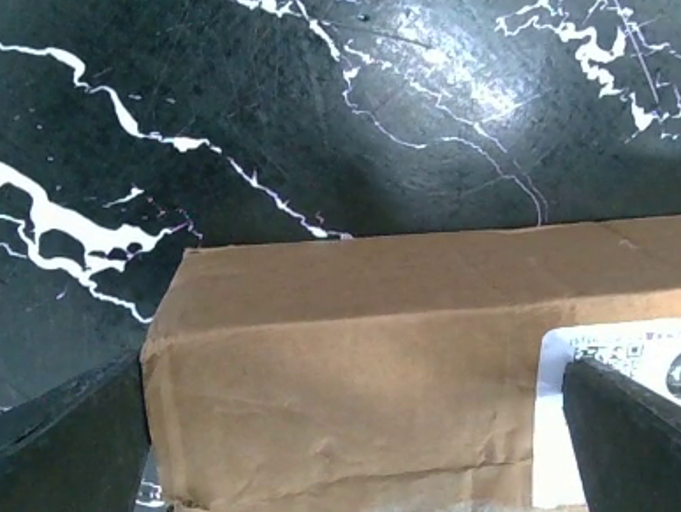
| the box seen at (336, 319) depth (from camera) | 139 millimetres |
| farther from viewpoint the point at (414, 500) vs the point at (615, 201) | the point at (615, 201) |
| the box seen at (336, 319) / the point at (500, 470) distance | 50 millimetres |
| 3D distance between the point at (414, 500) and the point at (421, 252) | 65 millimetres |
